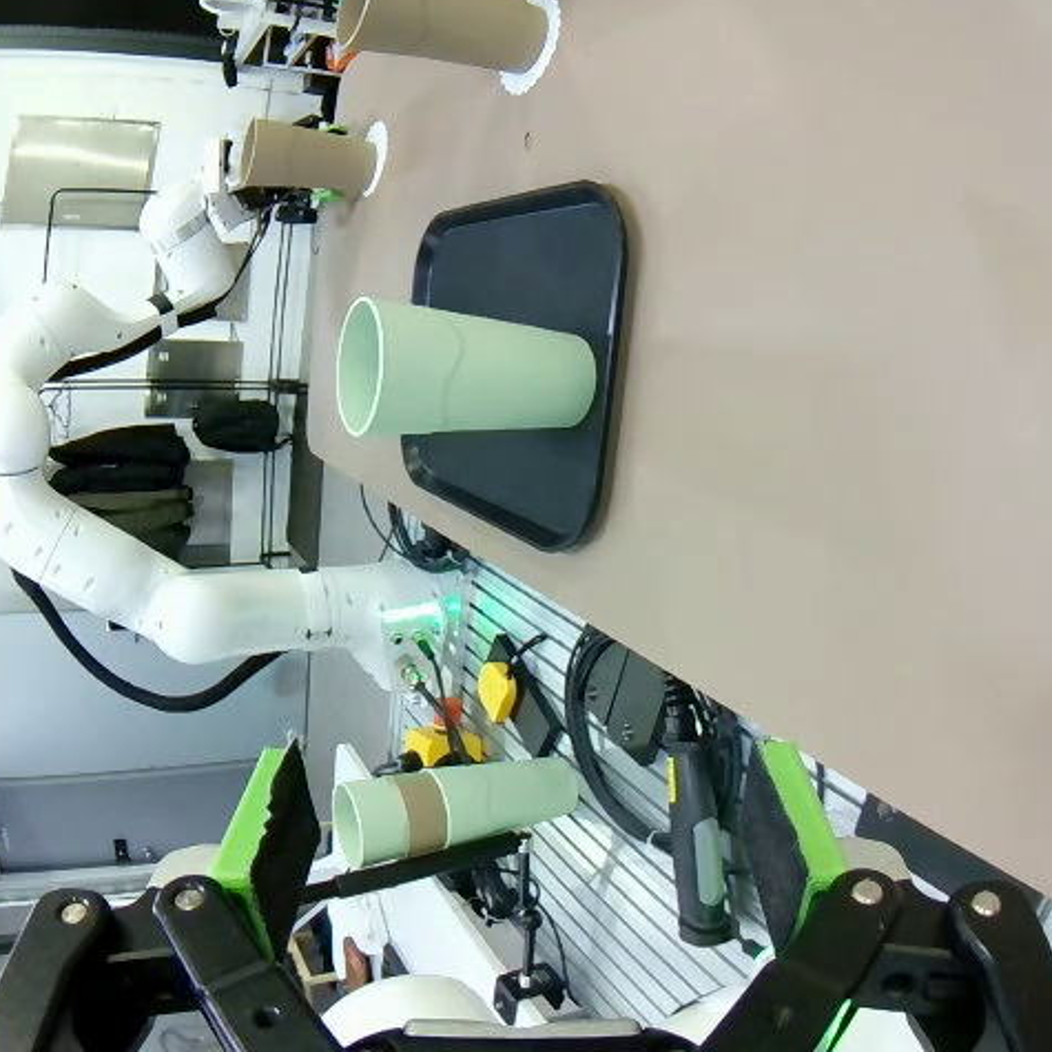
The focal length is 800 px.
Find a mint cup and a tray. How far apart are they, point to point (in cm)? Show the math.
Mint cup: pixel (424, 370), depth ≈ 45.8 cm
Tray: pixel (537, 260), depth ≈ 59.2 cm
Offset in the image plane ≈ 13.8 cm
Depth offset = 59.2 − 45.8 = 13.4 cm
Total distance = √(offset in the image plane² + depth offset²) = √(13.8² + 13.4²) = 19.2 cm
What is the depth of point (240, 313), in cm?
412.8
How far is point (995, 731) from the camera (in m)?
0.292
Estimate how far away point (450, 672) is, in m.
1.042
